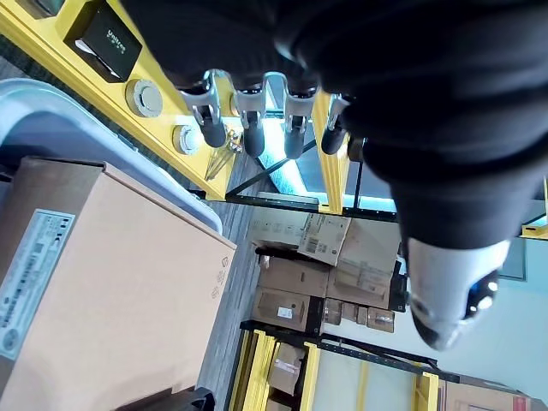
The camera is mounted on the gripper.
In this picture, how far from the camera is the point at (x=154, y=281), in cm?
36.2 centimetres
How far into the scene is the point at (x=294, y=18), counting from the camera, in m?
0.067 metres
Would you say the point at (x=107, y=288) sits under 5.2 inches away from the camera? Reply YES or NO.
NO
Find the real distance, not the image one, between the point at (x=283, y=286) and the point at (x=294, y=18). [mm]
2046 millimetres
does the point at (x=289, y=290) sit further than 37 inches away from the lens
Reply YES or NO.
YES
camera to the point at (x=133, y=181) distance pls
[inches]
12.2 inches
